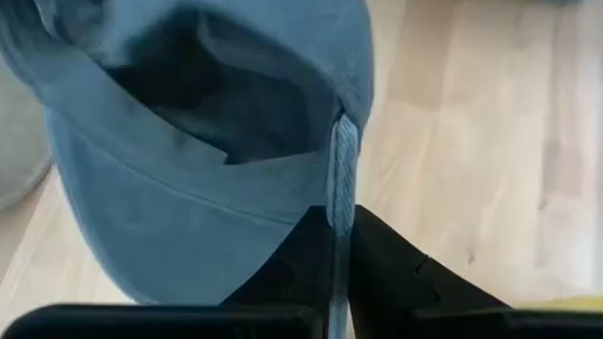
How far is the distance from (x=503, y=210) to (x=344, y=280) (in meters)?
0.30

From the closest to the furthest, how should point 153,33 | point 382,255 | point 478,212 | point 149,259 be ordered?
point 382,255
point 153,33
point 149,259
point 478,212

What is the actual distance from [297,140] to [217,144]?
3.3 cm

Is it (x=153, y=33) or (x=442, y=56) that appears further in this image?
(x=442, y=56)

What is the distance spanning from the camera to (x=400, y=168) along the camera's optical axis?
33.6 cm

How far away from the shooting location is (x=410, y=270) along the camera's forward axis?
70 mm

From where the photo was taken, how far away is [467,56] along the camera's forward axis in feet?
1.22

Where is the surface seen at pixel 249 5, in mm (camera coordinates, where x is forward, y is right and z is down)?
(126, -17, -52)

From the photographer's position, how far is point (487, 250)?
0.33m

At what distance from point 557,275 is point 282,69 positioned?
30.7 centimetres

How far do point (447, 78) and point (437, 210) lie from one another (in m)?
0.12

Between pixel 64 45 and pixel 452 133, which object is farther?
pixel 452 133

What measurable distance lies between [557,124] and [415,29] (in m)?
0.15

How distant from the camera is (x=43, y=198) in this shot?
296 millimetres

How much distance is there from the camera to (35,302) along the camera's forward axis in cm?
27.8

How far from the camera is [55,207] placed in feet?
0.97

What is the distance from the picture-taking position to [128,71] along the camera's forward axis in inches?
6.23

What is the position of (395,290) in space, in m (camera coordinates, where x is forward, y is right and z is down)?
(0.063, 0.014, 0.018)

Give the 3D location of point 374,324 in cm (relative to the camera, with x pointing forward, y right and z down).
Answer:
(6.8, 1.2, 2.5)

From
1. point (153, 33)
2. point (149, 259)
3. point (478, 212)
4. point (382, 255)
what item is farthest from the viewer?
point (478, 212)

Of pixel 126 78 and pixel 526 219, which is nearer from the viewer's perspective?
pixel 126 78

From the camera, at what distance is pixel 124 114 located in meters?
0.16

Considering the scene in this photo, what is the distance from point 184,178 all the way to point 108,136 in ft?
0.12
